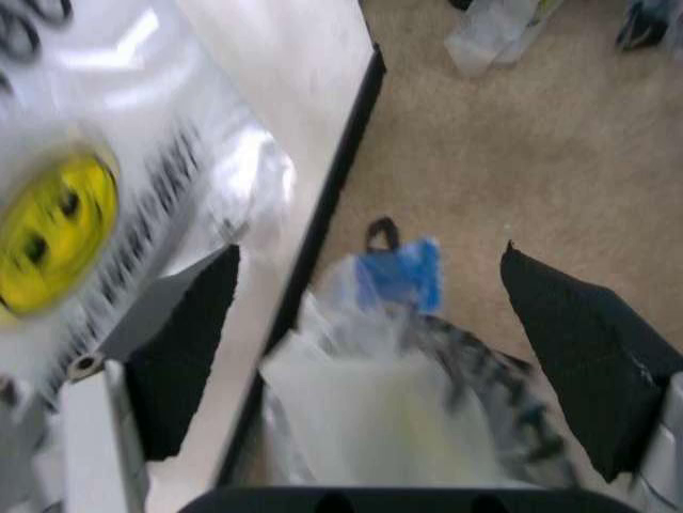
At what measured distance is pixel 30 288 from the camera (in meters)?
0.27

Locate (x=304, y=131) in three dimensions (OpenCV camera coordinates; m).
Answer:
(-0.059, -0.151, 0.557)

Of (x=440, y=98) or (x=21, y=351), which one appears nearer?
(x=21, y=351)

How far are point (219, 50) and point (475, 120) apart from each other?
0.41m

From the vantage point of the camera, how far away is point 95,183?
0.949ft

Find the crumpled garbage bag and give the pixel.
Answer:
[396,362]

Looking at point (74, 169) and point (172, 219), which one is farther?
point (172, 219)

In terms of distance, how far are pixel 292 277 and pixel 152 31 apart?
13.88 inches

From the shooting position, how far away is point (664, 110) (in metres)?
0.45

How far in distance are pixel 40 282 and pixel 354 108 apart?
523 mm

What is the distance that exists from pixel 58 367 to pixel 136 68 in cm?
19.8

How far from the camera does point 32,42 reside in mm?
242

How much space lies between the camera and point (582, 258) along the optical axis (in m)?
0.44

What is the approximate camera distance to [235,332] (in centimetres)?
49.4

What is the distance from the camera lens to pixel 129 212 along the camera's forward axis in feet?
1.03

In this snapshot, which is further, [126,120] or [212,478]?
[212,478]

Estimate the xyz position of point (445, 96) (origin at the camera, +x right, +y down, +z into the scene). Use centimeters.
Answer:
(19.0, -22.0, 63.2)

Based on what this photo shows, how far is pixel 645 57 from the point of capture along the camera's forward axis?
484 millimetres
